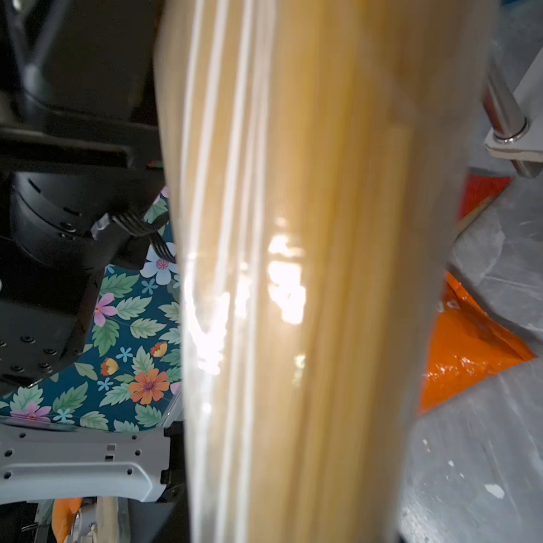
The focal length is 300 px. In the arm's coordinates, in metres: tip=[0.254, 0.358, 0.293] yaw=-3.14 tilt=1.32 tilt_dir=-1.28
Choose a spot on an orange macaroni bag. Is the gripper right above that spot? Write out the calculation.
Orange macaroni bag: pixel (474, 347)
Spot straight below the gripper: (535, 499)
Gap right in the picture ~ 0.013 m (measured in the arm's xy plane; from this camera angle, the point appears left of the landing spot)
Gap up in the picture ~ 0.103 m
Picture right, in the arm's axes = (cos(yaw), sin(yaw)) = (cos(-3.14), sin(-3.14)) = (-1.000, -0.002)
Picture up, in the arm's axes = (-sin(yaw), cos(yaw)) = (0.002, -1.000)
Move = gap right * picture right + gap up * picture up = 0.013 * (-1.000, -0.002) + 0.103 * (0.002, -1.000) = (-0.013, -0.103) m
New position = tip + move = (0.254, 0.358) + (-0.013, -0.103) = (0.241, 0.255) m
Distance to move = sqrt((-0.013)**2 + (-0.103)**2) = 0.104 m
Lined up (within 0.02 m)? 0.104 >= 0.02, so no
